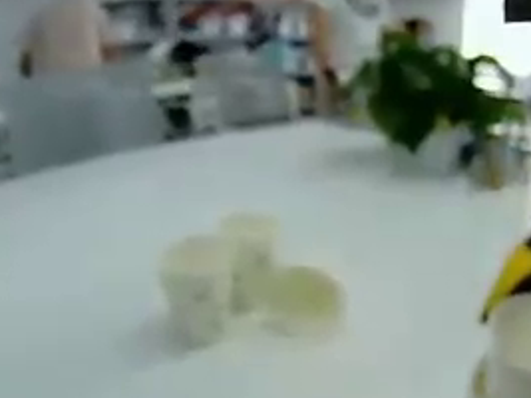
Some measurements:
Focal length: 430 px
To widen the gap between the cup and the green plant by moving only the green plant, should it be shoved right or left in the image?

right

If you pan a magnifier upward starting at the photo's bottom edge, which of the cup or the green plant does it pass over first?

the cup

Which side of the image is free of the green plant, right or left?

left

Under the convention that brightness falls off with distance from the lens in a depth image, which object shows up more dimly, the green plant or the cup?

the green plant

Suppose a radar at the camera lens pinged once. Would the echo off the green plant arrive before the echo off the cup?

no

